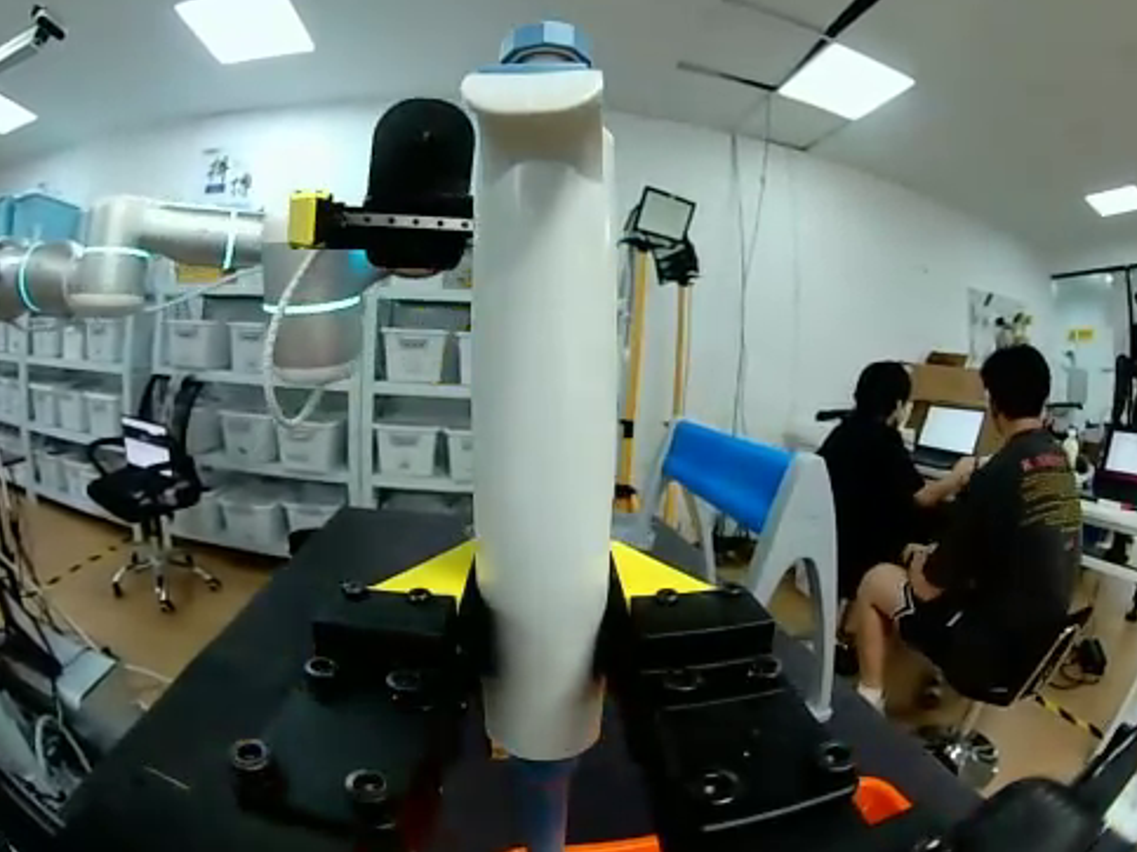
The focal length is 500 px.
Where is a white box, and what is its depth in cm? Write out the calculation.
Location: (413, 351)
Edge pixels: (385, 354), (444, 357)
Apparent size = √((444 - 385)² + (357 - 354)²) = 59 px
Actual size ≈ 26.2 cm
Distance from the camera = focal length · actual size / apparent size = 500 · 26.2 / 59 = 222.0 cm
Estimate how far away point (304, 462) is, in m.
2.02
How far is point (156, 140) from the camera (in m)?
2.41
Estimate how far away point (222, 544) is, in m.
2.14
